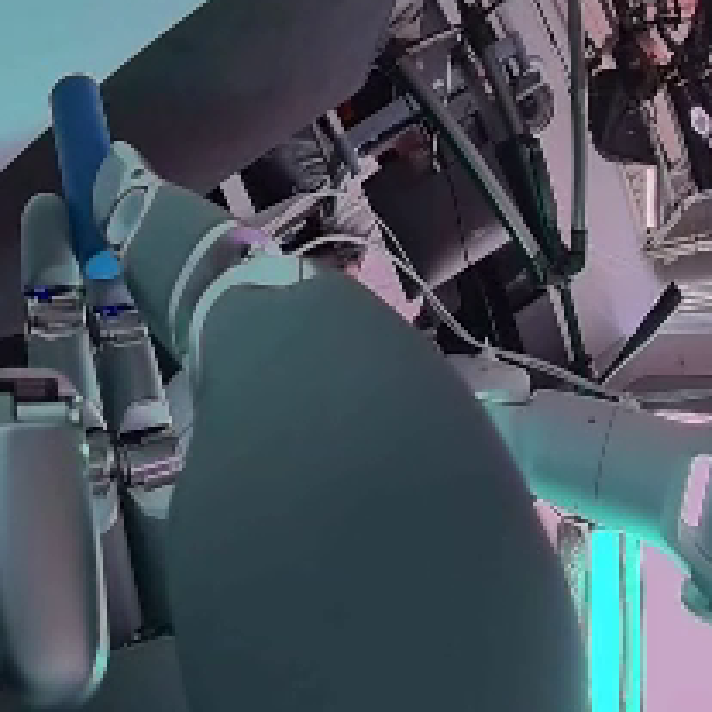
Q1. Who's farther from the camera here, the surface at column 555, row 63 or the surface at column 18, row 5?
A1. the surface at column 555, row 63

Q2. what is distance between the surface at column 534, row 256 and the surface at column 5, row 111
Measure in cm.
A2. 67.0 cm

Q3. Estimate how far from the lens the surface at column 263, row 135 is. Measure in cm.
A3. 52.8 cm

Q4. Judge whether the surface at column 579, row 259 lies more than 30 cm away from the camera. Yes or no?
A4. yes

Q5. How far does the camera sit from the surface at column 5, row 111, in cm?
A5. 16.6 cm

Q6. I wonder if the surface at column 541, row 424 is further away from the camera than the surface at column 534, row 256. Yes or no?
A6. no

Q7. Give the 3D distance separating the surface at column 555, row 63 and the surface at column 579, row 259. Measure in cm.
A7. 246.3 cm

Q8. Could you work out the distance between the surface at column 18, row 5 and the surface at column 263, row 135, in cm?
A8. 42.2 cm

